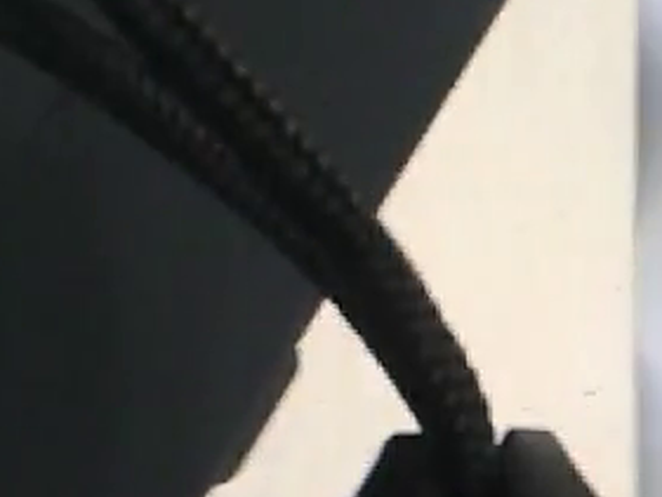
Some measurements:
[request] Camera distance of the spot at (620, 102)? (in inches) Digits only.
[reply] 16.0
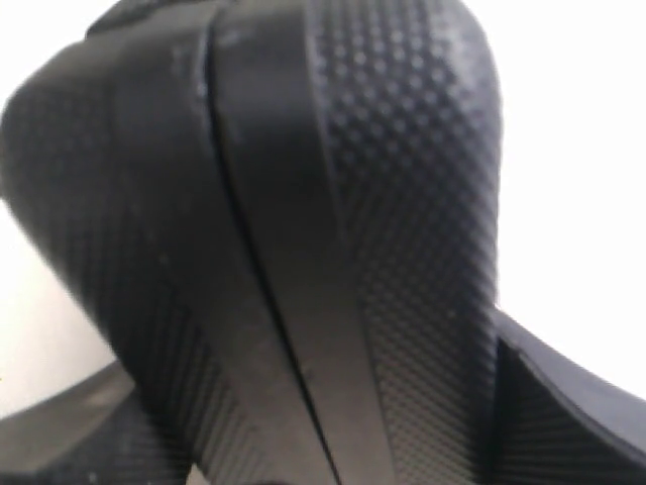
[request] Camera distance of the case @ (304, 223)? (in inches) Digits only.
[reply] 2.3
